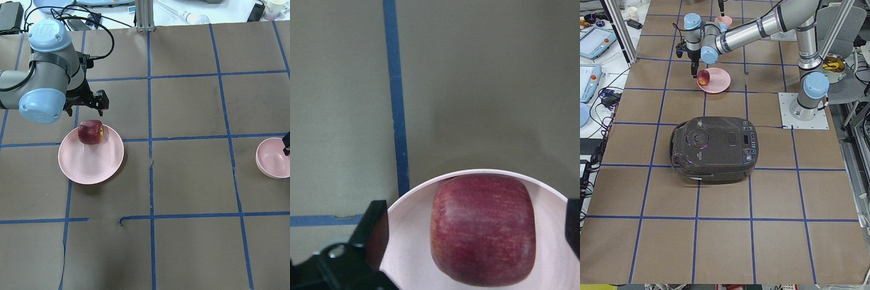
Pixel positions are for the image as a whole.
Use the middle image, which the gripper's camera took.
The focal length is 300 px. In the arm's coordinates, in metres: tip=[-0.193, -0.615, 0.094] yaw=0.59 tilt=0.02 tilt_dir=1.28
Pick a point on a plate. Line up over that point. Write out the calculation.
Plate: at (544, 190)
Going straight down, the gripper lands at: (472, 185)
Gap right in the picture ≈ 0.057 m
Gap up in the picture ≈ -0.017 m
Picture right, in the arm's axes = (cos(yaw), sin(yaw)) = (cos(0.59), sin(0.59)) = (0.831, 0.556)
Picture up, in the arm's axes = (-sin(yaw), cos(yaw)) = (-0.556, 0.831)
Move = gap right * picture right + gap up * picture up = 0.057 * (0.831, 0.556) + (-0.017) * (-0.556, 0.831) = (0.057, 0.018) m
New position = tip + move = (-0.193, -0.615) + (0.057, 0.018) = (-0.136, -0.597) m
Length of the move = sqrt(0.057^2 + 0.018^2) = 0.060 m
Lined up before the move (within 0.02 m)? 0.060 >= 0.02, so no
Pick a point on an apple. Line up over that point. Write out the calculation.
Apple: at (482, 230)
Going straight down, the gripper lands at: (472, 185)
Gap right in the picture ≈ 0.005 m
Gap up in the picture ≈ -0.021 m
Picture right, in the arm's axes = (cos(yaw), sin(yaw)) = (cos(0.59), sin(0.59)) = (0.831, 0.556)
Picture up, in the arm's axes = (-sin(yaw), cos(yaw)) = (-0.556, 0.831)
Move = gap right * picture right + gap up * picture up = 0.005 * (0.831, 0.556) + (-0.021) * (-0.556, 0.831) = (0.016, -0.015) m
New position = tip + move = (-0.193, -0.615) + (0.016, -0.015) = (-0.177, -0.630) m
Length of the move = sqrt(0.016^2 + (-0.015)^2) = 0.022 m
Lined up before the move (within 0.02 m)? 0.022 >= 0.02, so no
